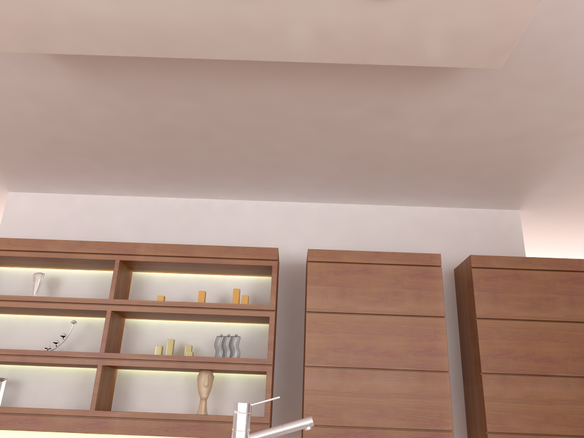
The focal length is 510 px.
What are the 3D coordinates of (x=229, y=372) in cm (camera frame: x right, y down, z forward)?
(-41, 102, 334)

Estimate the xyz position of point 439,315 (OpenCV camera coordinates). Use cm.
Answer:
(96, 62, 327)

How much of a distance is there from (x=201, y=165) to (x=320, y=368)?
1.54 m

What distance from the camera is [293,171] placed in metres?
3.46

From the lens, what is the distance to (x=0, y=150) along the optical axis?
3.32 m

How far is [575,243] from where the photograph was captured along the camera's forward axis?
4.62 metres

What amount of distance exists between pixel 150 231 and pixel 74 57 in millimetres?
1688

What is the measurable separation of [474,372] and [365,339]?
749mm

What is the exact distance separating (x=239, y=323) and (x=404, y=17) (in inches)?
92.5

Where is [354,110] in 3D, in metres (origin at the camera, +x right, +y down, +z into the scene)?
(0.34, -0.59, 2.74)

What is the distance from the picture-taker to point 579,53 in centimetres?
226

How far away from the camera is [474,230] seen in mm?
3876

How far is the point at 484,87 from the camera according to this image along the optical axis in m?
2.51

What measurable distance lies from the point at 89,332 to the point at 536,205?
134 inches

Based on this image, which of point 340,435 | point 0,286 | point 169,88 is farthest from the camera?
point 0,286

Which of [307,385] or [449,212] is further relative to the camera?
[449,212]

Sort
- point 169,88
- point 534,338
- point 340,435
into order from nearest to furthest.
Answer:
1. point 169,88
2. point 340,435
3. point 534,338

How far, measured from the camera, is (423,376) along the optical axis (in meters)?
3.13

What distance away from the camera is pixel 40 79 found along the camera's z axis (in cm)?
259

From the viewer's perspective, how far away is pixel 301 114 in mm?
2802

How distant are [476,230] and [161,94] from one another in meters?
2.54

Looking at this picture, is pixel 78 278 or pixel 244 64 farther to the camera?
pixel 78 278
